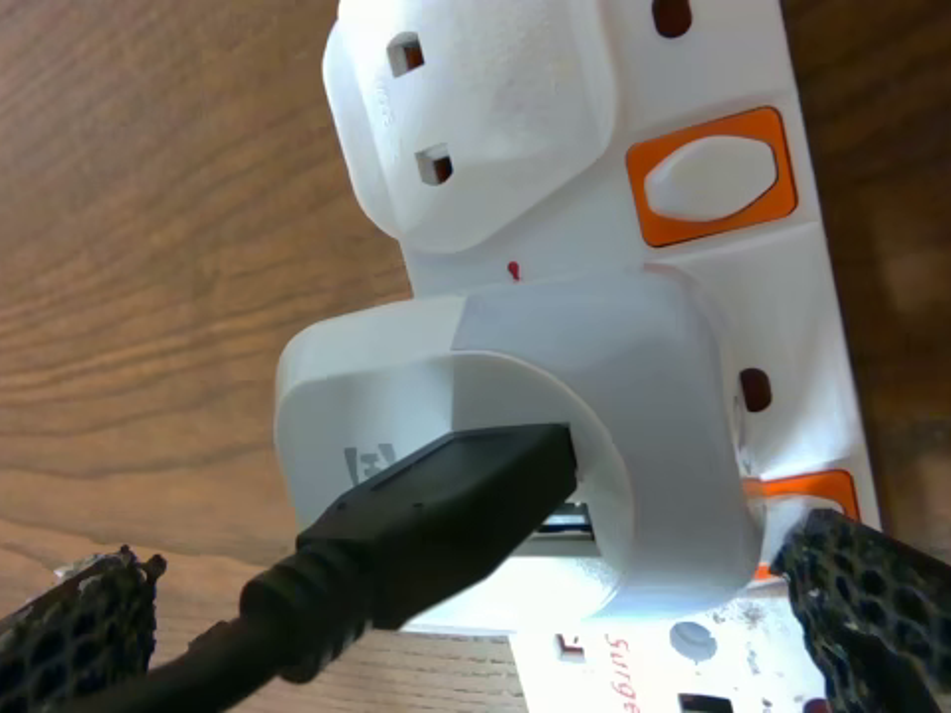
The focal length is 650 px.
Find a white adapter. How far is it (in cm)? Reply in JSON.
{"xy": [575, 139], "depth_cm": 9.4}
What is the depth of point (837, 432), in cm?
9.5
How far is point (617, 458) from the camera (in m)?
0.071
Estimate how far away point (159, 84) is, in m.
0.171
